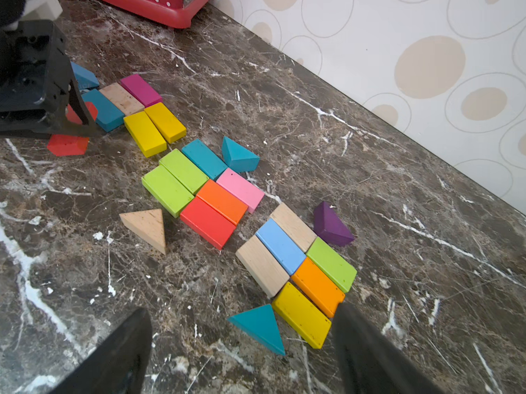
* **the lime-green brick at (176, 163) left-right relation to gripper:** Left
* **sideways move to the orange brick at (316, 284):** 0.079m right
* **the orange brick at (316, 284) along-axis distance ahead of gripper:** 0.127m
* **the pink brick at (246, 191) distance along gripper axis:** 0.204m
* **the lime-green brick at (176, 163) depth along approach from the jaw tips:** 0.215m
